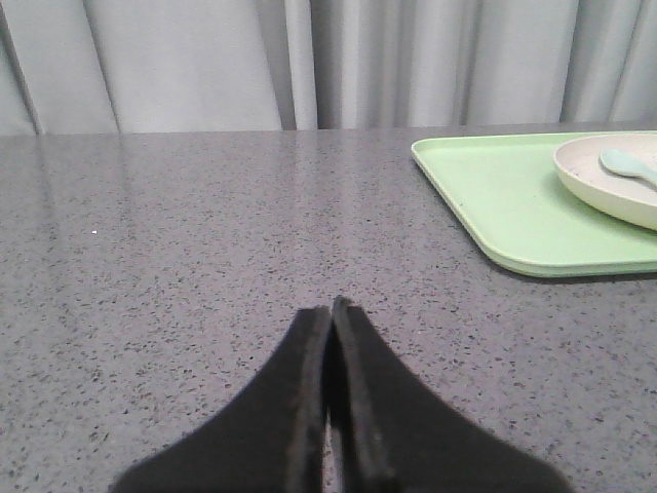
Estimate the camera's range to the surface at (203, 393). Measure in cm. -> 21.7 cm
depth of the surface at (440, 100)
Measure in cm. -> 61.4 cm
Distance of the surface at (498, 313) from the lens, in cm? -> 26.8 cm
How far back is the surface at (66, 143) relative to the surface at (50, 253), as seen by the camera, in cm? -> 23.8 cm
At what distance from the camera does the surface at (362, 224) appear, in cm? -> 37.3 cm
